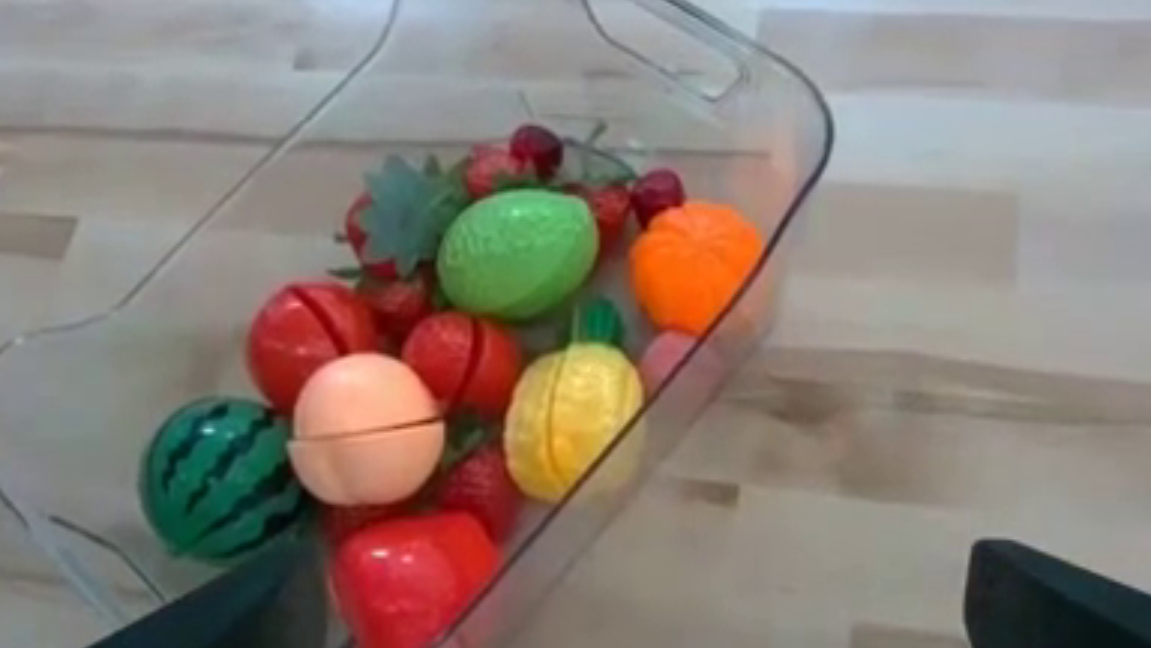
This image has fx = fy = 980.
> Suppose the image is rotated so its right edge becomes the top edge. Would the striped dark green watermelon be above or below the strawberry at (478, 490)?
below
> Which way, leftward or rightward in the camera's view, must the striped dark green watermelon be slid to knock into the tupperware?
rightward
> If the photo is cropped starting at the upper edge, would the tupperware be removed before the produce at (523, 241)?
yes
